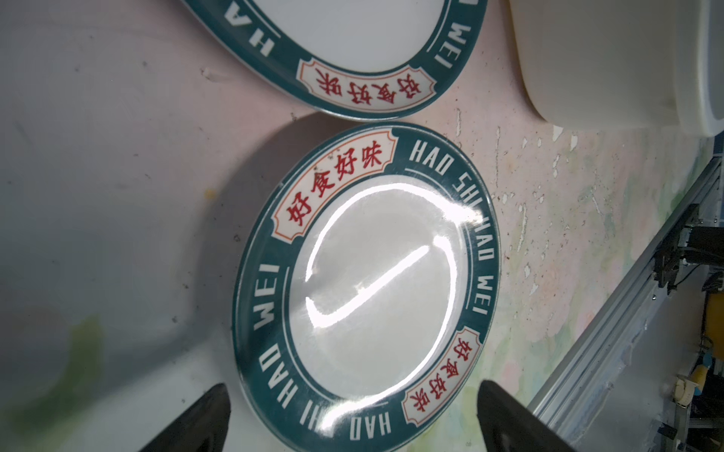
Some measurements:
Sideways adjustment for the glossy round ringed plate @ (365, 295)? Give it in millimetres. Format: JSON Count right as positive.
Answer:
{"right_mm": 10}
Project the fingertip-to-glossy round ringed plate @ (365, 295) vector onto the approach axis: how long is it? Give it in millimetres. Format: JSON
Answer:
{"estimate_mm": 61}
